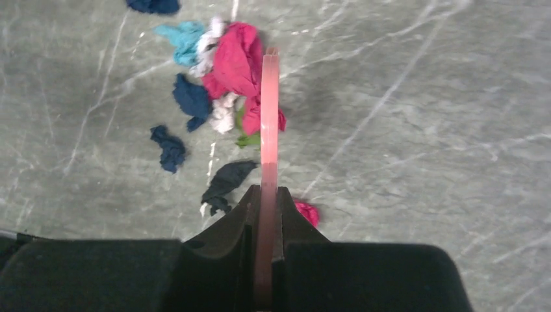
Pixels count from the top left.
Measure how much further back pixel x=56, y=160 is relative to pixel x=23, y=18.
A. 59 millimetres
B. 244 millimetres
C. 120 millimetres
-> A
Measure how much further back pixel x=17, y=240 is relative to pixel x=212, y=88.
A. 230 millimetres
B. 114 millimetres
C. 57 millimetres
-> B
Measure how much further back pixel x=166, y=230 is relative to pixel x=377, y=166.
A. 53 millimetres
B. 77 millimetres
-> A
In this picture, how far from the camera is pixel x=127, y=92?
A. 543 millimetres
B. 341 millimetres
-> B
